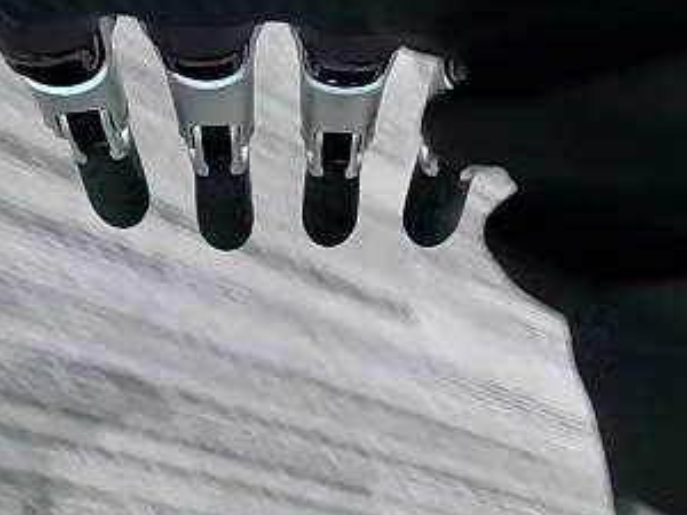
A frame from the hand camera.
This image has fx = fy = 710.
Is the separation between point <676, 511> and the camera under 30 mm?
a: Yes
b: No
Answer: b: No
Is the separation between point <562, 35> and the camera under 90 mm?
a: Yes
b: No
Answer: a: Yes
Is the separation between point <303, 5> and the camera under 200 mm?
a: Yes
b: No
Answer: a: Yes
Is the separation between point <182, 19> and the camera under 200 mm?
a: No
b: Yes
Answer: b: Yes
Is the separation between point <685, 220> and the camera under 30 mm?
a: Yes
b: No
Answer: b: No
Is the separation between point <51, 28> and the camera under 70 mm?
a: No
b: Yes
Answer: a: No
